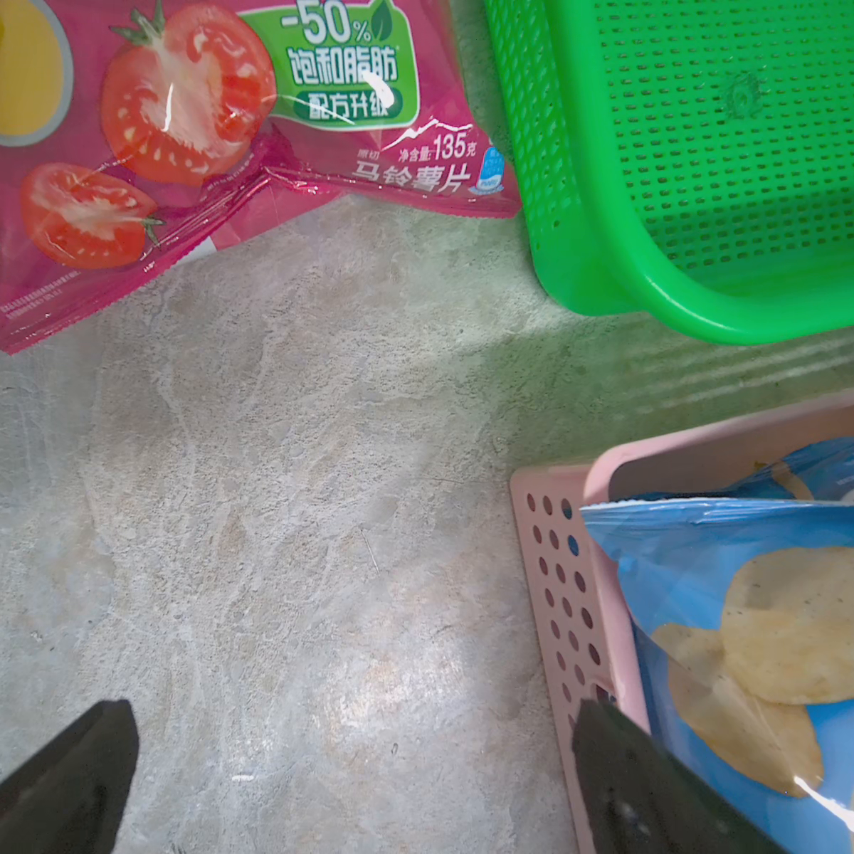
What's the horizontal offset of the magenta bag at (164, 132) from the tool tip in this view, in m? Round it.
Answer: 0.06 meters left
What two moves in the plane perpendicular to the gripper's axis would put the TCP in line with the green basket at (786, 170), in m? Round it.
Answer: 0.26 meters right; 0.10 meters up
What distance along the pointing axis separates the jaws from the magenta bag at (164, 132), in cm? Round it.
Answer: 11 centimeters
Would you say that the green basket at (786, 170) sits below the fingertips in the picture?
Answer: no
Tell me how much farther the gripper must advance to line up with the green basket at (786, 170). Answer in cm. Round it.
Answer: 27 centimeters
